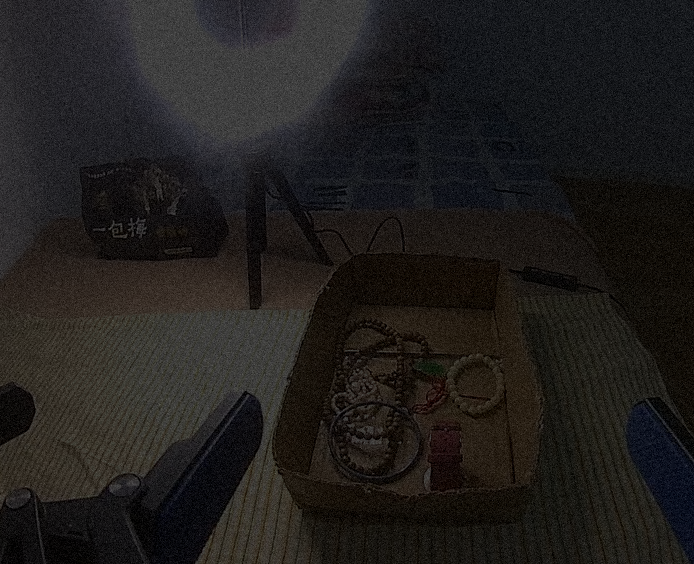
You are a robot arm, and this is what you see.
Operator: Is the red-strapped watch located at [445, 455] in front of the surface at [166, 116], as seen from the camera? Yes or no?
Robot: yes
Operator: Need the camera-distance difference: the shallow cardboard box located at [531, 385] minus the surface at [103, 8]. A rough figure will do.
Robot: around -19 inches
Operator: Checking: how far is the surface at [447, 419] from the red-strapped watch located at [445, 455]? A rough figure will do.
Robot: around 4 inches
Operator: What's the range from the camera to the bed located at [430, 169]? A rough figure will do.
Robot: around 35 inches
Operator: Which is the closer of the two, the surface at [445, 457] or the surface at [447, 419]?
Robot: the surface at [445, 457]
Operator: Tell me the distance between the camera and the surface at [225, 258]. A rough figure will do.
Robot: around 24 inches
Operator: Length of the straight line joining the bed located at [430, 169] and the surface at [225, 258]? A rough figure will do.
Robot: around 19 inches
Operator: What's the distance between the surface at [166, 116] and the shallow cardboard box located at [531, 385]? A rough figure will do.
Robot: around 47 inches
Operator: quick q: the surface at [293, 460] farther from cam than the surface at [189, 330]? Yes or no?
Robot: no
